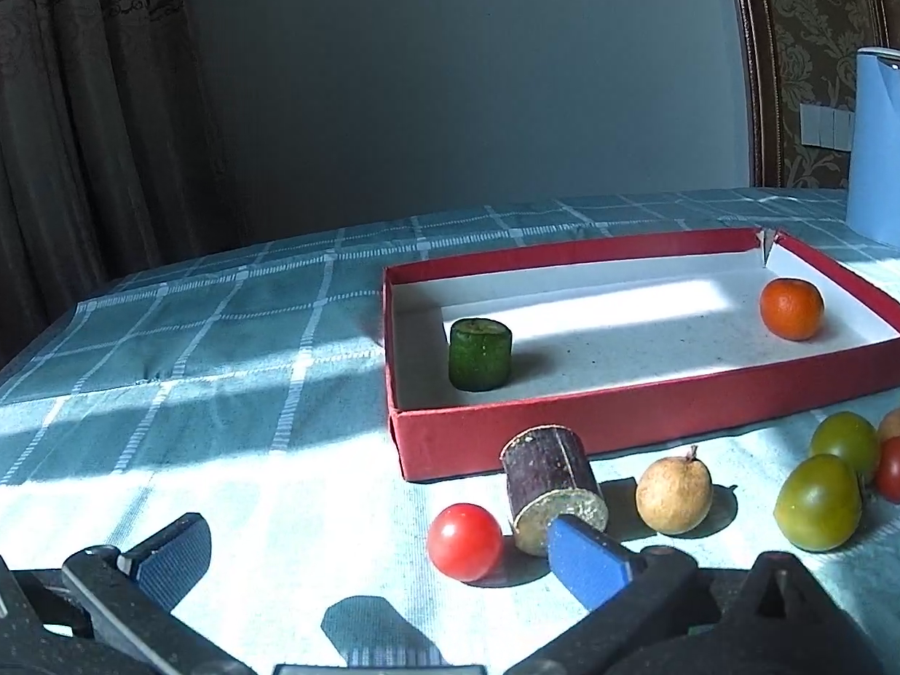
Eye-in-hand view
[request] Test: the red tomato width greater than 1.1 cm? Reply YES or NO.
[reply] YES
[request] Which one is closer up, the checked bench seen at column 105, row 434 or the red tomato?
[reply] the red tomato
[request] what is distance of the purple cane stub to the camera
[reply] roughly 16.3 cm
